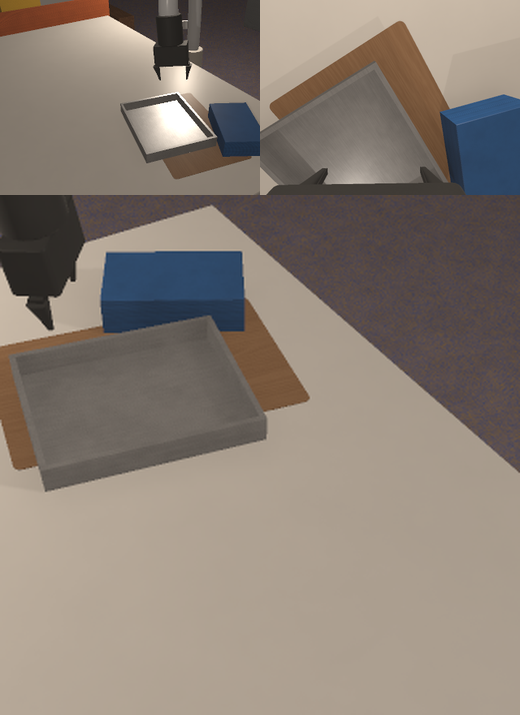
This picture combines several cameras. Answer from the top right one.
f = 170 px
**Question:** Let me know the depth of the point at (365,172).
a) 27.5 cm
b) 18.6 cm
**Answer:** a)

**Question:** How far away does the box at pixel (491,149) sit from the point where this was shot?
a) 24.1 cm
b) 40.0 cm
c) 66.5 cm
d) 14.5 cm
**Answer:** a)

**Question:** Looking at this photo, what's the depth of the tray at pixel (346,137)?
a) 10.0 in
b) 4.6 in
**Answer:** a)

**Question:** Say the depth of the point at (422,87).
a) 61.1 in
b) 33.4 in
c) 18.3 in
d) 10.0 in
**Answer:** d)

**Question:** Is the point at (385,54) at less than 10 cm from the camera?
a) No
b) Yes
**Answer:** a)

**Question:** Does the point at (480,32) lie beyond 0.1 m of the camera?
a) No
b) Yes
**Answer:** b)

